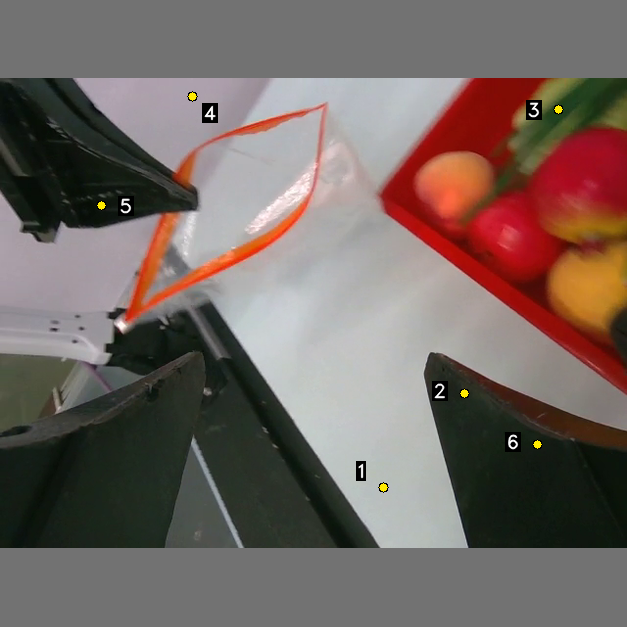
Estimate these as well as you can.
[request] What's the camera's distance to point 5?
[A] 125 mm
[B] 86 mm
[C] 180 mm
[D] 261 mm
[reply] D
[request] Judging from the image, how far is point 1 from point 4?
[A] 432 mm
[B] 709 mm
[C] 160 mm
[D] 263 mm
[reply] B
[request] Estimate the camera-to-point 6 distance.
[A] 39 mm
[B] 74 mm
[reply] B
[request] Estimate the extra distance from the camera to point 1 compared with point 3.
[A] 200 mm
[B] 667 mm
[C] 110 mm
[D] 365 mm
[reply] C
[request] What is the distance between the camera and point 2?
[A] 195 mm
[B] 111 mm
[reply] B
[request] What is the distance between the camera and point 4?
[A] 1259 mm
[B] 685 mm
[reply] B
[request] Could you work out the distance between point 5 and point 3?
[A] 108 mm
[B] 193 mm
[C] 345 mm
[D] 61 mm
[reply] C
